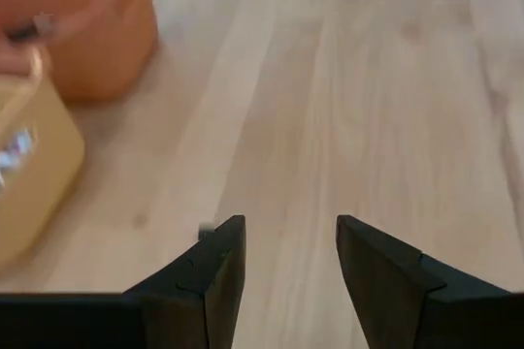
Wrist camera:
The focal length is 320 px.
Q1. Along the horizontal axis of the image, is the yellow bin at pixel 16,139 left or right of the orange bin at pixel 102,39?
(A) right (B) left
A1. (B)

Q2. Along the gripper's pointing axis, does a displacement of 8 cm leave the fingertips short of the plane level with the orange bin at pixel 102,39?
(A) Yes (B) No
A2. (A)

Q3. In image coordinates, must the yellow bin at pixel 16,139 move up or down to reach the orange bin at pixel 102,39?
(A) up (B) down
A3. (A)

